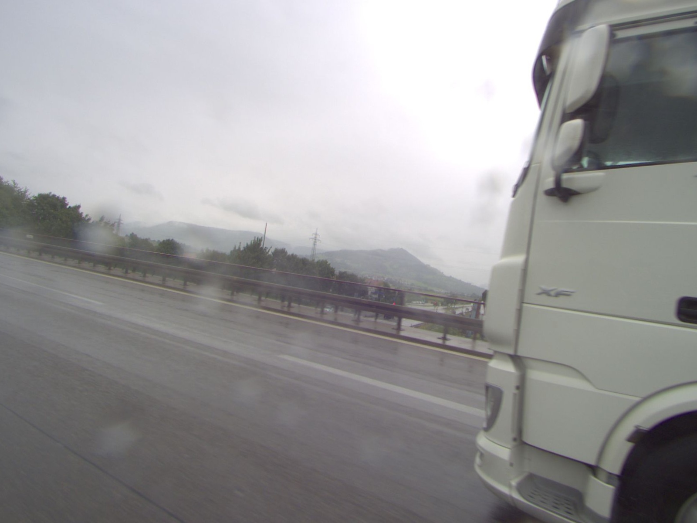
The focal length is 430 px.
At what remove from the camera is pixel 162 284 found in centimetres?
1624

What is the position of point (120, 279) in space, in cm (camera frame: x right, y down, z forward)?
(-884, 70, 1713)

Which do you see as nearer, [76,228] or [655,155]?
[655,155]

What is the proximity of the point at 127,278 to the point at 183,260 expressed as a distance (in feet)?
7.12

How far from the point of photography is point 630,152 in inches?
82.3

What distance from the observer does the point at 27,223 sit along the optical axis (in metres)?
58.5

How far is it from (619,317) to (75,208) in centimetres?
7219

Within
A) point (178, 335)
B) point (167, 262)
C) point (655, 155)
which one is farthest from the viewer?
point (167, 262)

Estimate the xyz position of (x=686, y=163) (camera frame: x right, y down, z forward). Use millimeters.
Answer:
(1553, -432, 1911)

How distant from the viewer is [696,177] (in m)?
2.03

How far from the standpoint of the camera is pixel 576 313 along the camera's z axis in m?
2.21

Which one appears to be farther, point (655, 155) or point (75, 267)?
point (75, 267)

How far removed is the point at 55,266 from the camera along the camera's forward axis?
1966 cm

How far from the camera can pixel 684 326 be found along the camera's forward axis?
201 centimetres

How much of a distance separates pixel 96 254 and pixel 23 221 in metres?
48.7

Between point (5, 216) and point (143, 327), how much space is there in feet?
171

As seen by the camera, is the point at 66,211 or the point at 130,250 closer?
the point at 130,250

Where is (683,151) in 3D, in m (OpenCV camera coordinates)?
(1.50, -0.47, 1.87)

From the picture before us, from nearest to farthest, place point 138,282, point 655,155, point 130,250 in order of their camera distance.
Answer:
point 655,155, point 138,282, point 130,250

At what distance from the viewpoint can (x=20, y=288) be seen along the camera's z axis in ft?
36.2

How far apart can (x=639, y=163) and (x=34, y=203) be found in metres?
72.7

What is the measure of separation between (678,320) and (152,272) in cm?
2030

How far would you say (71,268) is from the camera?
19190 millimetres
